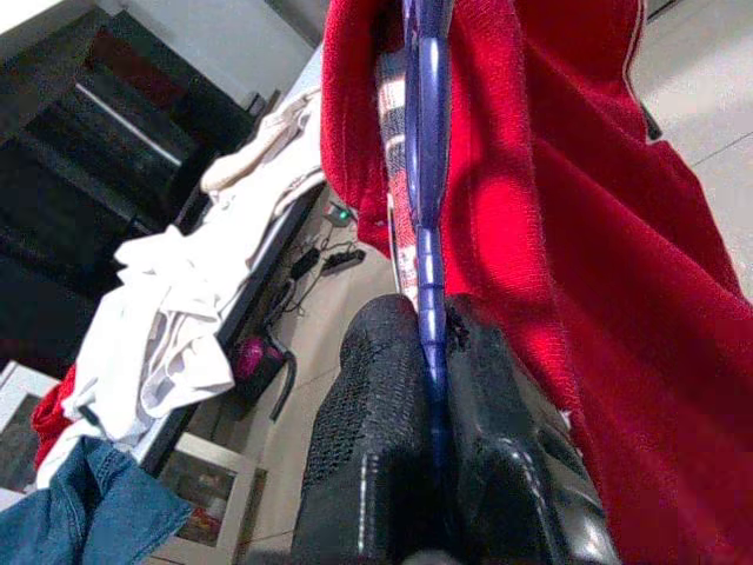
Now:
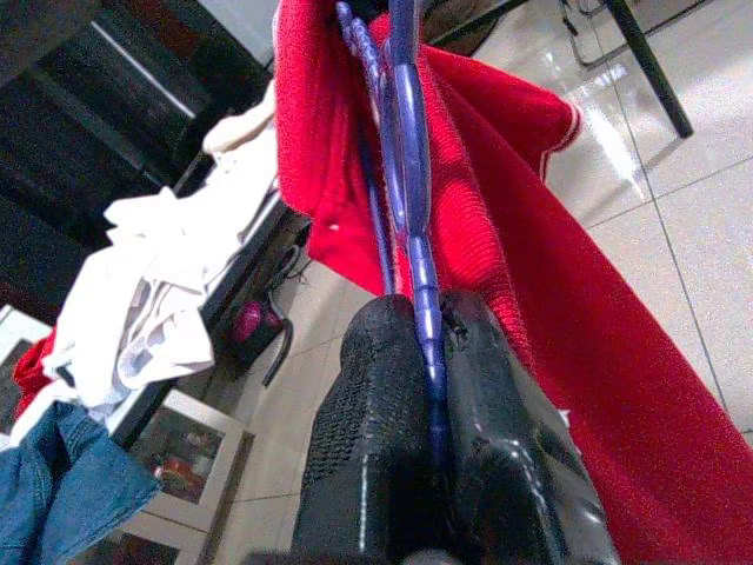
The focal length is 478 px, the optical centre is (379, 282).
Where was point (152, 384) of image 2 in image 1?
[175, 411]
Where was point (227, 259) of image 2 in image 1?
[237, 286]
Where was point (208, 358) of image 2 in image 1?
[228, 379]
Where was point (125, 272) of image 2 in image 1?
[140, 307]
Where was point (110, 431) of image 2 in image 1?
[137, 461]
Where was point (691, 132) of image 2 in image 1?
[660, 133]
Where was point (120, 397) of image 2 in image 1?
[144, 427]
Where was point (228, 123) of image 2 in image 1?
[223, 162]
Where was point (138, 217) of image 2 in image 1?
[147, 255]
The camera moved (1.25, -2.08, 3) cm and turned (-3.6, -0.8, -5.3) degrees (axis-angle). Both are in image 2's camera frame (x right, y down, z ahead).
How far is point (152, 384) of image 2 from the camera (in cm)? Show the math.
Match in image 1: (175, 411)
Lens distortion: small
Corrected for the turn = (175, 411) rotated by (3.6, 0.8, 5.3) degrees = (176, 360)
Shift in x = 176 - 152 = 24 px
Pixels from centre = 176 - 379 = -203 px
Depth = (focal length * move right - pixels from centre * move ahead) / shift = (478 * 1.25 - (-203) * 3) / 24 = (597.5 - (-609)) / 24 = 1206.5 / 24 = 50.3 cm
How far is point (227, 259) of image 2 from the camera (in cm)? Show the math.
Match in image 1: (237, 286)
Lens distortion: small
Corrected for the turn = (237, 286) rotated by (3.6, 0.8, 5.3) degrees = (246, 243)
Shift in x = 246 - 227 = 19 px
Pixels from centre = 246 - 379 = -133 px
Depth = (focal length * move right - pixels from centre * move ahead) / shift = (478 * 1.25 - (-133) * 3) / 19 = (597.5 - (-399)) / 19 = 996.5 / 19 = 52.4 cm
